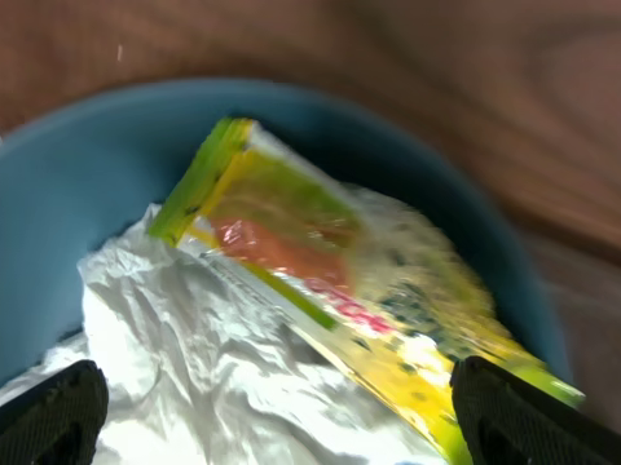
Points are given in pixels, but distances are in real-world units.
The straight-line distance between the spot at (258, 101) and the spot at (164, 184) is 4.3 cm.
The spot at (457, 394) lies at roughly 9.9 cm from the camera.
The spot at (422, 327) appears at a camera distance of 13.5 cm.
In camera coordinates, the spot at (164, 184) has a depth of 13.6 cm.
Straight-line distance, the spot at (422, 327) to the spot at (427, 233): 3.0 cm.
